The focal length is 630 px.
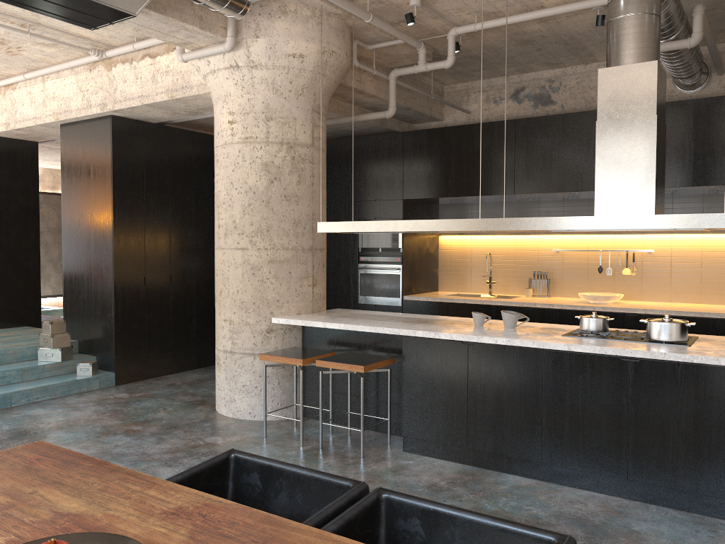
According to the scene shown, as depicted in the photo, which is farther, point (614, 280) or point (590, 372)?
point (614, 280)

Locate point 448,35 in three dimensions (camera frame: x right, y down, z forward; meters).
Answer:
(0.84, -2.32, 6.14)

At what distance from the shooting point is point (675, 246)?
7.13 metres

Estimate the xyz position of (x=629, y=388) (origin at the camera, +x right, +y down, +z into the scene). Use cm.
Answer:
(167, 73, 391)

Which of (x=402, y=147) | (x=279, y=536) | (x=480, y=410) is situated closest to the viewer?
(x=279, y=536)

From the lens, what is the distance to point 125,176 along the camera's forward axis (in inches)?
279

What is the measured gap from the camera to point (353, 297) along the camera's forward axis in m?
8.38

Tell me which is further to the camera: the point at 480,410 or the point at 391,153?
the point at 391,153

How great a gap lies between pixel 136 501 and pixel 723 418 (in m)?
3.24

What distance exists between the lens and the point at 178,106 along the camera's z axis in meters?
6.51

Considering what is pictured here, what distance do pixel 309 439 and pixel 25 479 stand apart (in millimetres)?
3082

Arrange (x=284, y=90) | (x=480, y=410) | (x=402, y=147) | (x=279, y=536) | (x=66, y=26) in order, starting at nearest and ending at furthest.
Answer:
1. (x=279, y=536)
2. (x=480, y=410)
3. (x=284, y=90)
4. (x=66, y=26)
5. (x=402, y=147)

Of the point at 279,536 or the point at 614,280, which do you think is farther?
the point at 614,280

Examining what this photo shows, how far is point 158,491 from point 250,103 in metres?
4.14

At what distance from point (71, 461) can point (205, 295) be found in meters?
5.81

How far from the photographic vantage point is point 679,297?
713 cm

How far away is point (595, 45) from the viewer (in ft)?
22.7

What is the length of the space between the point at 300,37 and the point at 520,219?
2509mm

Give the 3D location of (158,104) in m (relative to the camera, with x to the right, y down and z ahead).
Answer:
(-2.09, -1.71, 6.41)

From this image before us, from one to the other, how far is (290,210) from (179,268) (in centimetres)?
269

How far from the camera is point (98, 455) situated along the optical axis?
4.72m

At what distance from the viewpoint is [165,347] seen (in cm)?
761

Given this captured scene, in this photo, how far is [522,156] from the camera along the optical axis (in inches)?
277
